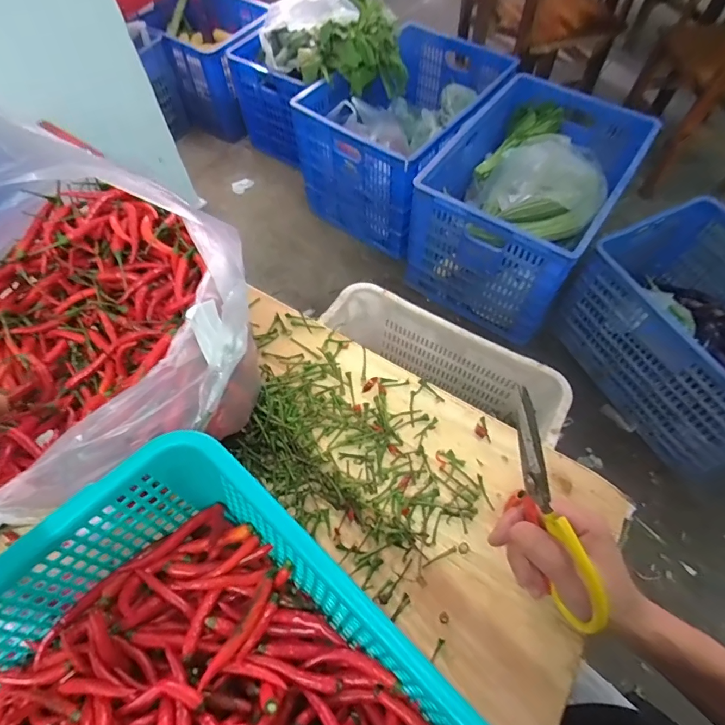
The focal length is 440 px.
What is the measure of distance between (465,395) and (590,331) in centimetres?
40.3

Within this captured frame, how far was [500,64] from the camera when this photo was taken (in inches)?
59.85

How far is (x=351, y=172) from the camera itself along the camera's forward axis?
1.417 m

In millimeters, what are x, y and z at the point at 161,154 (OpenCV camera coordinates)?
(-597, -619, 1295)

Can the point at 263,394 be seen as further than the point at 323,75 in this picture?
No

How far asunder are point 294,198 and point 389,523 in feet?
5.172

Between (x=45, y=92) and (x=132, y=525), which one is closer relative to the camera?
(x=132, y=525)

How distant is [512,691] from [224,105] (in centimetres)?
211.9

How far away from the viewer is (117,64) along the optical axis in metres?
1.086

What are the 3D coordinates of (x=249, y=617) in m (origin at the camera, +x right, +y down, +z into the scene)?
(-0.085, 0.191, 0.327)

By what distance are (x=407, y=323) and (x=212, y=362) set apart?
2.722 ft

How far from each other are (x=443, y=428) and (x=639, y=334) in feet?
2.969

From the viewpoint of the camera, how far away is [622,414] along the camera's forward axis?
4.065ft

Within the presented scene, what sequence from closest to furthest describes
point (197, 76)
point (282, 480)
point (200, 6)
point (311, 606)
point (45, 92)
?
point (311, 606)
point (282, 480)
point (45, 92)
point (197, 76)
point (200, 6)

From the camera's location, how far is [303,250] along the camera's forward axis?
1635 millimetres

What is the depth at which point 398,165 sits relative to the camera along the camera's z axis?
4.191 feet

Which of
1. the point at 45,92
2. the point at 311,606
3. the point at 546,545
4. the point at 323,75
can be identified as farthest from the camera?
the point at 323,75

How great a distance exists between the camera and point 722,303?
126.7 centimetres

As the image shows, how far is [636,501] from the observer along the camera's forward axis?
3.758ft

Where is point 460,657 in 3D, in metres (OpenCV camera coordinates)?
(0.081, 0.245, 0.363)

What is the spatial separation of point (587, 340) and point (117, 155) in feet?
4.691

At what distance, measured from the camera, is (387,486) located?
429mm

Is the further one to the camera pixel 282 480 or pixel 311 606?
pixel 282 480
